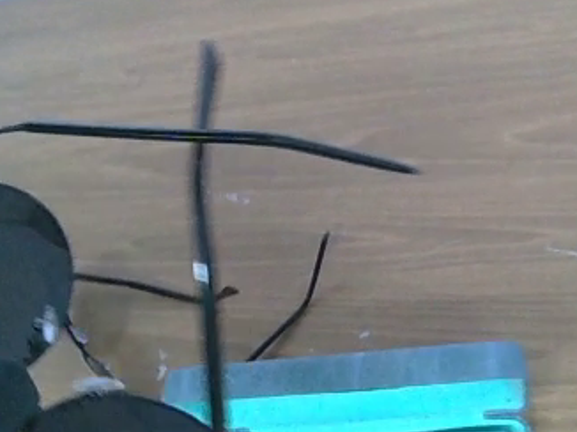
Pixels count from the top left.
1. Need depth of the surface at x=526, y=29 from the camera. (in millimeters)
466
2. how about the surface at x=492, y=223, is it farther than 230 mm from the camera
yep
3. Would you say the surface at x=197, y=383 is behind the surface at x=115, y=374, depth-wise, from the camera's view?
nope
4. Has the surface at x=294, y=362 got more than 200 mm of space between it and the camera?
yep
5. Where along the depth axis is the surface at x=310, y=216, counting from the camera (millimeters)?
441
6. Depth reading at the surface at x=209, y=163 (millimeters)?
495
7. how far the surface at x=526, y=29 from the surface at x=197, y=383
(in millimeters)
326
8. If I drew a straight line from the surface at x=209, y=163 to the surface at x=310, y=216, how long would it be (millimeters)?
95
